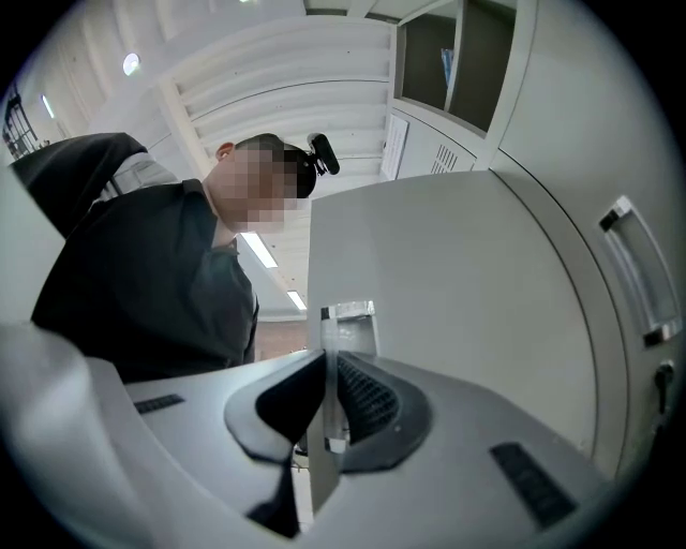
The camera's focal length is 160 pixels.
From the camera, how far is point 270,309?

170.9 inches.

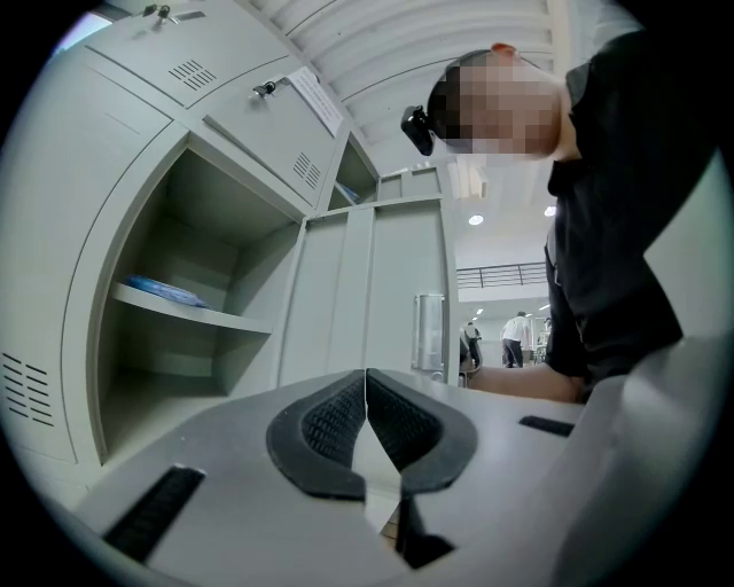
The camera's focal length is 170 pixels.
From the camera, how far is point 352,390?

3.6 inches.

